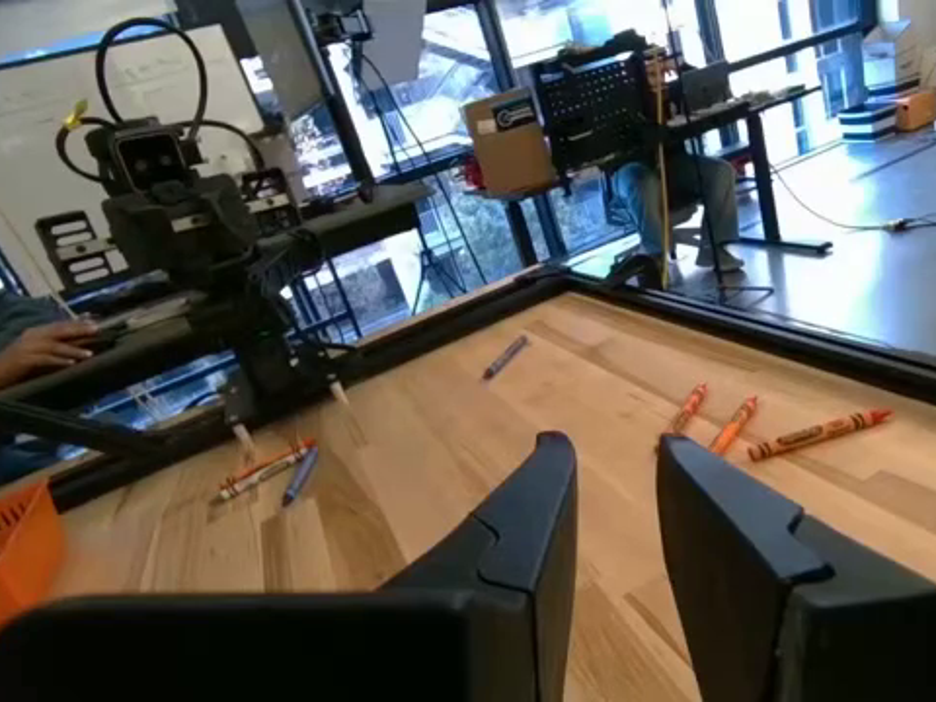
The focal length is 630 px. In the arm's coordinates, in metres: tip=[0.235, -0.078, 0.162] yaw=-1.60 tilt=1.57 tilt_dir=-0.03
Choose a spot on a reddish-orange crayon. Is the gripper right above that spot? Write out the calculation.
Reddish-orange crayon: pixel (860, 420)
Going straight down, the gripper lands: below the picture
Offset right in the picture ≈ 0.132 m
Offset up in the picture ≈ 0.259 m
Picture right, in the arm's axes = (cos(yaw), sin(yaw)) = (cos(-1.60), sin(-1.60)) = (-0.029, -1.000)
Picture up, in the arm's axes = (-sin(yaw), cos(yaw)) = (1.000, -0.029)
Move = offset right * picture right + offset up * picture up = 0.132 * (-0.029, -1.000) + 0.259 * (1.000, -0.029) = (0.255, -0.140) m
Goal = tip + move = (0.235, -0.078) + (0.255, -0.140) = (0.490, -0.218) m
Length of the move = sqrt(0.255^2 + (-0.140)^2) = 0.291 m
Lined up (within 0.02 m)? 0.291 >= 0.02, so no
